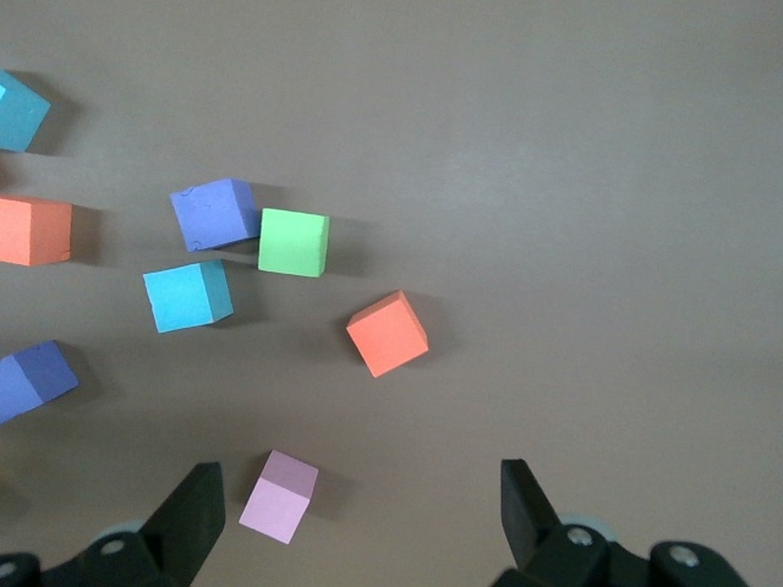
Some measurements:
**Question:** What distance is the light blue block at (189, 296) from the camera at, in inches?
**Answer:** 18.3

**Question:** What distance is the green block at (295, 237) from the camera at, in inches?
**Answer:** 17.9

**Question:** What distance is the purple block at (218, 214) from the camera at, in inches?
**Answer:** 17.8

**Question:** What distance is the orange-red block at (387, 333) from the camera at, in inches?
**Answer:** 18.5

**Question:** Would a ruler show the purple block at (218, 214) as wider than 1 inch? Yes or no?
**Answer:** Yes.

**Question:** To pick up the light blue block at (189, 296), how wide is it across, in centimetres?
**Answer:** 7.6

